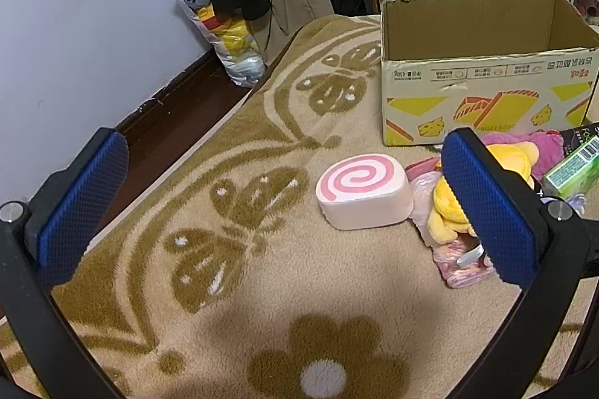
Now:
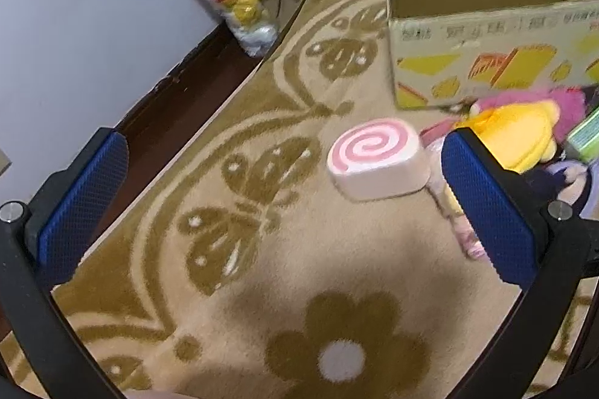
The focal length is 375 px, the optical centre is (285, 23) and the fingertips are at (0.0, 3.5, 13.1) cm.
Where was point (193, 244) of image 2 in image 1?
[179, 262]
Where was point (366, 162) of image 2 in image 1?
[353, 192]
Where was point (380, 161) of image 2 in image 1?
[367, 193]
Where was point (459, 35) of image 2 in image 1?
[448, 78]
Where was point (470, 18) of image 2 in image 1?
[458, 62]
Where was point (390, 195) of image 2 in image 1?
[375, 226]
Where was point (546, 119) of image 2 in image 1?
[525, 160]
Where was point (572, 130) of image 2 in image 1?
[550, 170]
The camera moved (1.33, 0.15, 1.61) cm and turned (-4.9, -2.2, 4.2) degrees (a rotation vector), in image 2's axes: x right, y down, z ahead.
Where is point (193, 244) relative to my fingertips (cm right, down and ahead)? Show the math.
In image 1: (179, 262)
Lens distortion: too large to triangulate
Estimated depth ≈ 30.9 cm
Right of the camera ≈ -8.9 cm
Down from the camera ≈ 21.4 cm
From the fingertips = (right, down, depth) − fingertips = (-8.9, 21.4, 30.9) − (0.0, 3.5, 13.1) = (-8.9, 17.9, 17.8) cm
Between the fingers? no
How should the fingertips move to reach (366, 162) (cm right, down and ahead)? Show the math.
In image 1: (353, 192)
Lens distortion: too large to triangulate
Estimated depth ≈ 27.8 cm
Right of the camera ≈ 6.4 cm
Down from the camera ≈ 11.0 cm
From the fingertips = (right, down, depth) − fingertips = (6.4, 11.0, 27.8) − (0.0, 3.5, 13.1) = (6.4, 7.5, 14.7) cm
Between the fingers? no
